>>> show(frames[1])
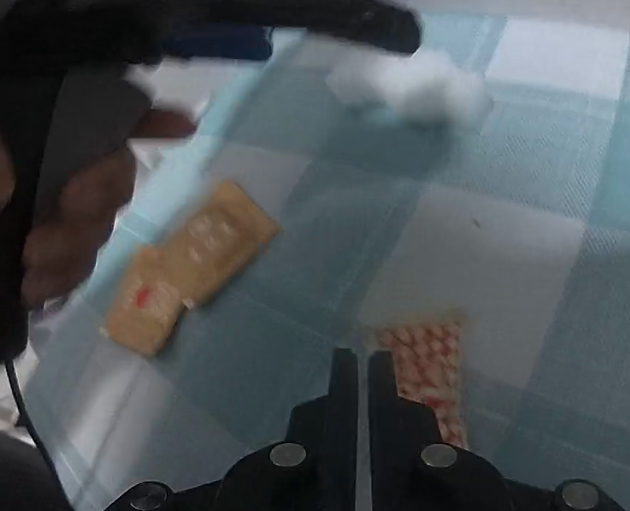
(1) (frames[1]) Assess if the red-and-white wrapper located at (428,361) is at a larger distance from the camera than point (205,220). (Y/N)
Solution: N
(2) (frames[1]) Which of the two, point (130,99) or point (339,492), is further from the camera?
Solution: Looks like point (130,99).
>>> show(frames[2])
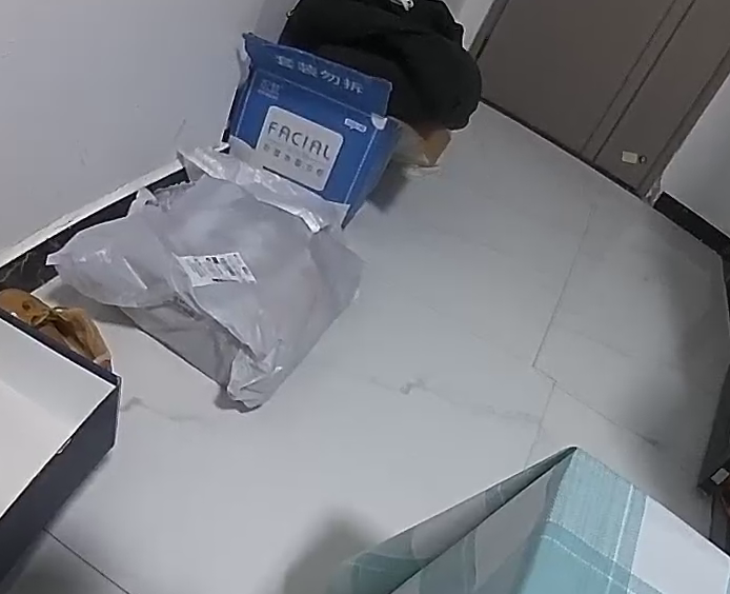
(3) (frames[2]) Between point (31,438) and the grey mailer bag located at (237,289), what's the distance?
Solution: My estimate is 32.9 cm.
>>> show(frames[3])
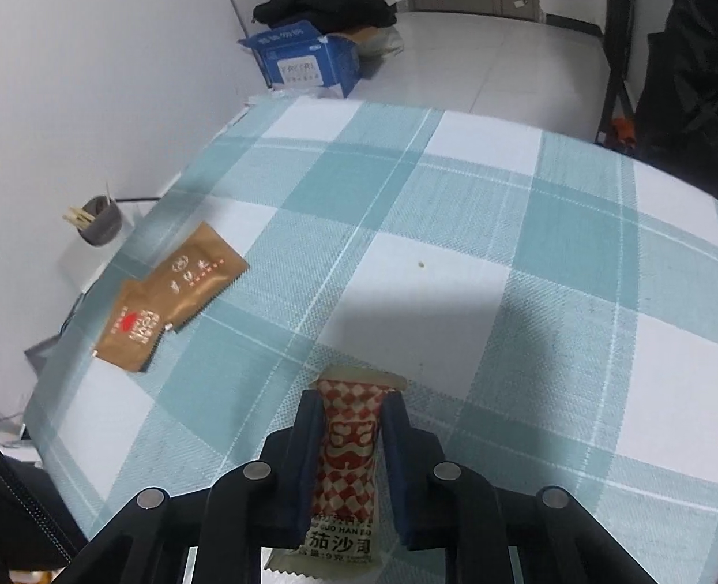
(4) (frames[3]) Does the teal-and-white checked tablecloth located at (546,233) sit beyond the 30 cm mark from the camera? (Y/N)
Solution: N
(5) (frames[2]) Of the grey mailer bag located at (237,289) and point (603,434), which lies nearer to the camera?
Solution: Looks like the grey mailer bag located at (237,289).
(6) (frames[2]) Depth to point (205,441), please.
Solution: Approximately 78.9 cm.
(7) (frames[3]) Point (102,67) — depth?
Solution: 59.4 cm from the camera.
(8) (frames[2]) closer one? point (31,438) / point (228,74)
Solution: Point (31,438) is closer to the camera.
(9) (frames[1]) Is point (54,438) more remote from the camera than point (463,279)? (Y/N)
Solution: Y
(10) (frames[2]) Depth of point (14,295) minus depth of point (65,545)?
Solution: It's 16.8 cm deeper.
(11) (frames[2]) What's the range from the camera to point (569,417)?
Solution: The camera is 110.3 cm from point (569,417).
